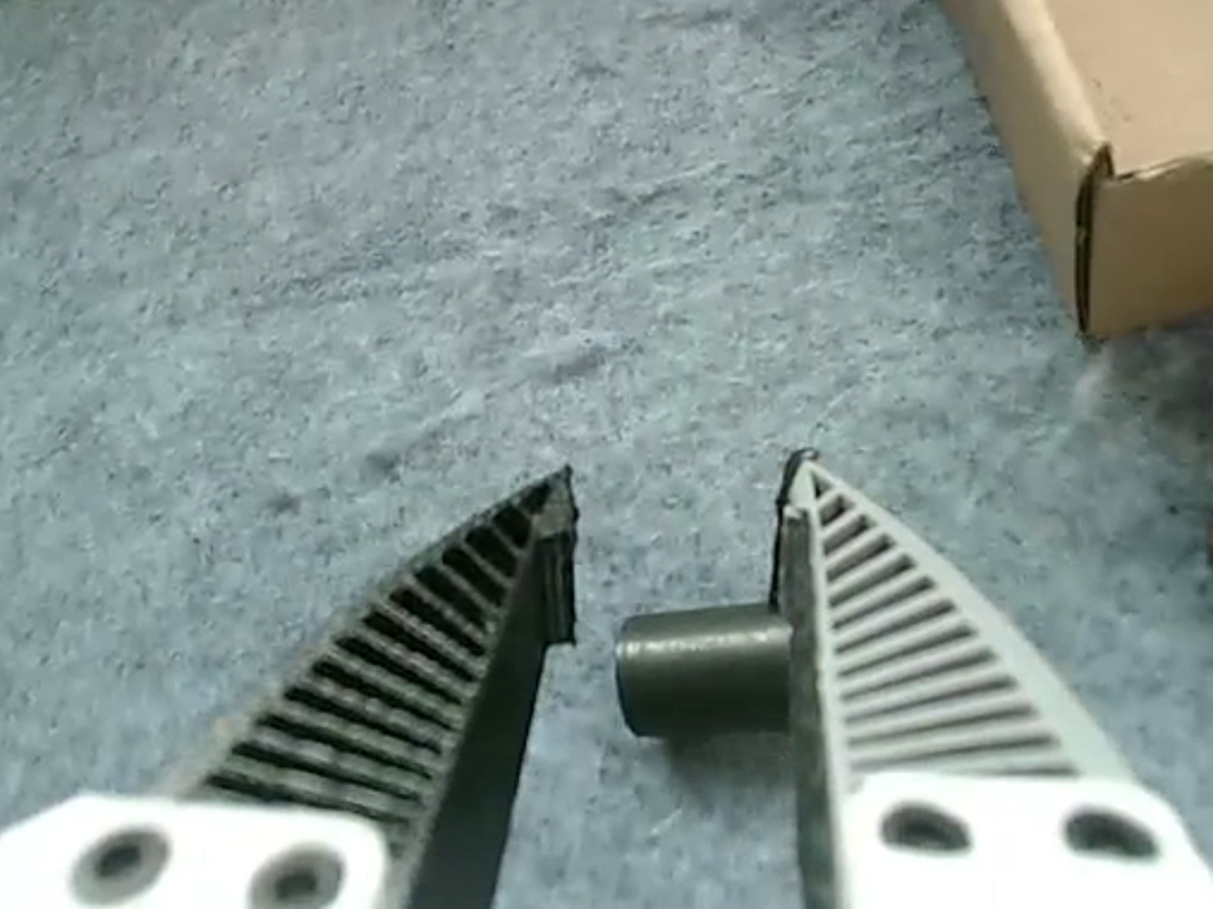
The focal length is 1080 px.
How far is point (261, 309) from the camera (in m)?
0.234
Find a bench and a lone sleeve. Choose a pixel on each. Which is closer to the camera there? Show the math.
Bench: at (350, 120), depth ≈ 24.7 cm
Lone sleeve: at (706, 670), depth ≈ 15.1 cm
Depths: 15.1 < 24.7
Closer to the camera: lone sleeve
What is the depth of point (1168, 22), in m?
0.179
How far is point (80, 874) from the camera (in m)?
0.071
